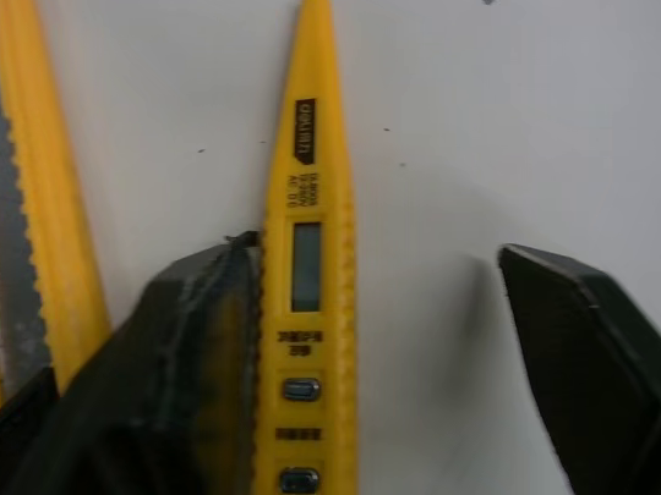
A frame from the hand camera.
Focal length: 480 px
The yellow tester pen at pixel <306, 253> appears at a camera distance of 0.094 m.
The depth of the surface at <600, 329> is 0.064 m.
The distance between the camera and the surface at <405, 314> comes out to 0.098 m.
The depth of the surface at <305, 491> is 0.082 m.
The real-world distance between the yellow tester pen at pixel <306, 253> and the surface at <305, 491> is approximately 0.042 m.
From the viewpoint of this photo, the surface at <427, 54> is 0.111 m away.
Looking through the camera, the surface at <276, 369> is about 0.088 m away.
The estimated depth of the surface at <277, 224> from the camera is 0.096 m.
